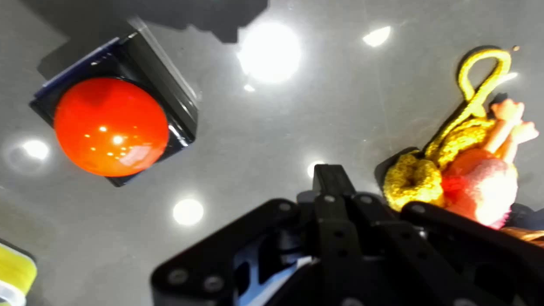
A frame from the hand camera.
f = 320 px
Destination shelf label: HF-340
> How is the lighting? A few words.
Bright, with glaring reflections
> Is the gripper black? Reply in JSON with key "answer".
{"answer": "yes"}
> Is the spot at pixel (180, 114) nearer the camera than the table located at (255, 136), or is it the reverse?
The spot at pixel (180, 114)
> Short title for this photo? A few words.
Gripper above a shiny gray surface
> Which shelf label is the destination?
The destination shelf label is HF-340.
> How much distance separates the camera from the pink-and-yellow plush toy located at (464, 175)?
0.386 m
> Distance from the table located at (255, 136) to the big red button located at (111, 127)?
0.175 m
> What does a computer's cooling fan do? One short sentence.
It moves air to carry heat away from the components.
